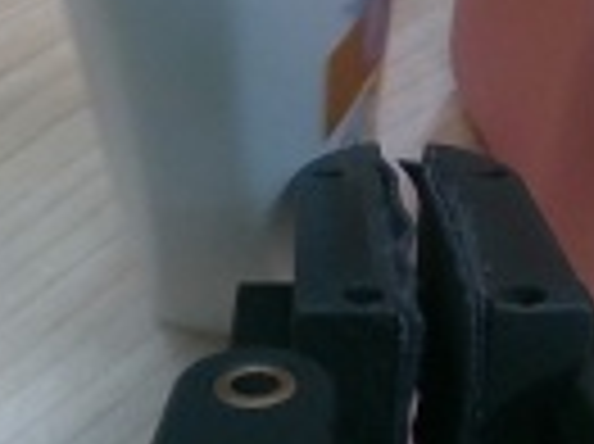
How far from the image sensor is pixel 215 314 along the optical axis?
0.141 m

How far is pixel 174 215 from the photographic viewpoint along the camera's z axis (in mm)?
106

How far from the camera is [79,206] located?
6.23 inches

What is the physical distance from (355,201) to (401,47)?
0.087 metres

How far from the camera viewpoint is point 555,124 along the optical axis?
10.4cm

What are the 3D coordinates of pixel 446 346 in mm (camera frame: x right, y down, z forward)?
(13, 11, 86)

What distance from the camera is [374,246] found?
87 mm

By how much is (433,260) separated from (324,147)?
0.053 ft

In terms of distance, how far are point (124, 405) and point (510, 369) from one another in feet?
0.253

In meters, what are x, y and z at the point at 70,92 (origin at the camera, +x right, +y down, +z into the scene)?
(-0.039, -0.022, 0.170)

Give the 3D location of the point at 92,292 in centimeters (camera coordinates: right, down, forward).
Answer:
(-3.1, 1.1, 15.1)

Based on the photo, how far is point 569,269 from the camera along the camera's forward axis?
3.22 inches

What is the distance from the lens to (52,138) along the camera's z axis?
165 mm

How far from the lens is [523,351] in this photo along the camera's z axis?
0.077m

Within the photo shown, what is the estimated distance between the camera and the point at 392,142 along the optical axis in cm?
16.5
